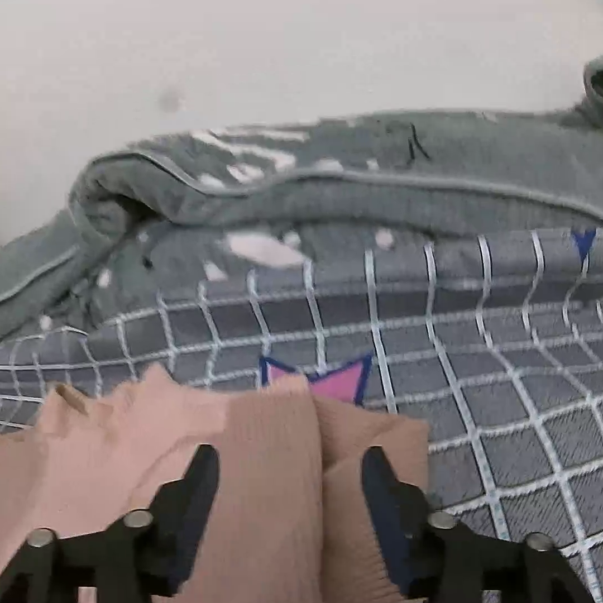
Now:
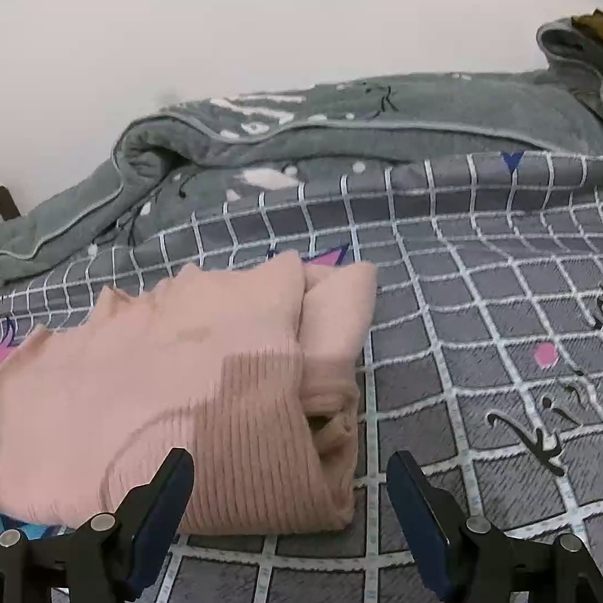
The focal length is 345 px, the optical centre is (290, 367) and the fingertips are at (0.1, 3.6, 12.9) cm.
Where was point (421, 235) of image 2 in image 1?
[465, 341]
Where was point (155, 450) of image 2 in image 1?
out of view
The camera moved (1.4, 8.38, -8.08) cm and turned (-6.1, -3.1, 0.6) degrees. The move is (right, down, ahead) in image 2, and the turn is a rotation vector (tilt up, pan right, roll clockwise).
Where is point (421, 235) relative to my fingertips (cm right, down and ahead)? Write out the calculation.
Same point in image 1: (465, 341)
Lens distortion: large, but it has little effect on this depth
Corrected for the turn = (465, 341) rotated by (6.1, 3.1, -0.6) degrees = (491, 300)
Shift in x = 491 - 421 = 70 px
Pixels from centre = 491 - 290 = 201 px
Depth = (focal length * move right - pixels from centre * move ahead) / shift = (345 * 1.4 - 201 * (-8.08)) / 70 = (483 - (-1624.08)) / 70 = 2107.08 / 70 = 30.1 cm
Right of the camera ≈ 12.7 cm
Down from the camera ≈ -12.8 cm
From the fingertips = (right, down, depth) - fingertips = (12.7, -12.8, 30.1) - (0.1, 3.6, 12.9) = (12.6, -16.4, 17.2) cm
Would closing now pinch that exact spot? no
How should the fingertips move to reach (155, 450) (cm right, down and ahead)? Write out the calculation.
Same point in image 1: out of view, so can't triangulate
Depth by eye ≈ 14.2 cm
Right of the camera ≈ -6.0 cm
Down from the camera ≈ 3.7 cm
From the fingertips = (right, down, depth) - fingertips = (-6.0, 3.7, 14.2) - (0.1, 3.6, 12.9) = (-6.1, 0.1, 1.3) cm
Would closing now pinch that exact spot? no
